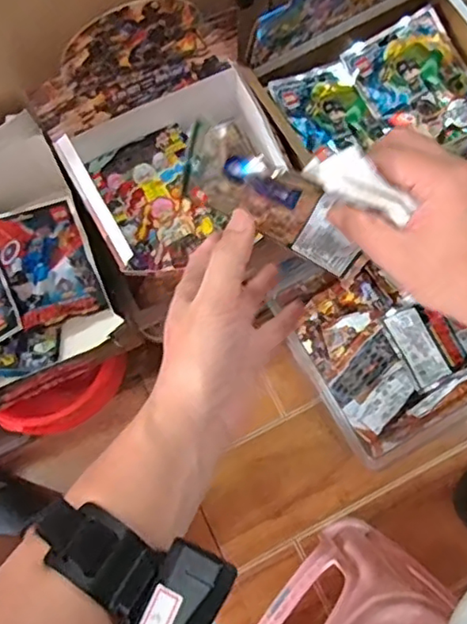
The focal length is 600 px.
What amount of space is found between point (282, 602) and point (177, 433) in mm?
496

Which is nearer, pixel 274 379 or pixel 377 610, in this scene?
pixel 377 610

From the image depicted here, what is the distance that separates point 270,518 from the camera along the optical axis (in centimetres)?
84.2

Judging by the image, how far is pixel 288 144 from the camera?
0.586 meters

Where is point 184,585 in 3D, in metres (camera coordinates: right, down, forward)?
(-0.024, 0.134, 0.304)

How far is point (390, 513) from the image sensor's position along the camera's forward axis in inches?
33.73

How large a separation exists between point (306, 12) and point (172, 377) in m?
0.392

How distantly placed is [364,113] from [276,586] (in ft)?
2.049

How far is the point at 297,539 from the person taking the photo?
32.68 inches

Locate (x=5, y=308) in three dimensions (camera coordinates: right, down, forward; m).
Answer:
(-0.242, -0.005, 0.646)

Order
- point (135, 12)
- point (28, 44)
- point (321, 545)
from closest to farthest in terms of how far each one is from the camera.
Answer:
1. point (135, 12)
2. point (28, 44)
3. point (321, 545)

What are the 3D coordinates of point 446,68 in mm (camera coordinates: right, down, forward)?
(240, -274, 661)

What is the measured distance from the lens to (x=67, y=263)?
0.682m

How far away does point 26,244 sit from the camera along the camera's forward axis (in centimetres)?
67.9

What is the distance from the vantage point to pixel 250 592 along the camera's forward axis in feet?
2.742

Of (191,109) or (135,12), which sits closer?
(135,12)

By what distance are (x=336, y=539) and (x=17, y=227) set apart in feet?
1.831

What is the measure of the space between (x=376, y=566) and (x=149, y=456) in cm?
41.4

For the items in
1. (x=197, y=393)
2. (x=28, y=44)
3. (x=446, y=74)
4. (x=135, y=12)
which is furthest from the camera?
(x=446, y=74)

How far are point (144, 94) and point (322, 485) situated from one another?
569 millimetres

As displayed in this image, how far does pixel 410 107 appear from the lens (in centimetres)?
66.2

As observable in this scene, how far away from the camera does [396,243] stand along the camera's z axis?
1.216ft

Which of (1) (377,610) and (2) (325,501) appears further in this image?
(2) (325,501)
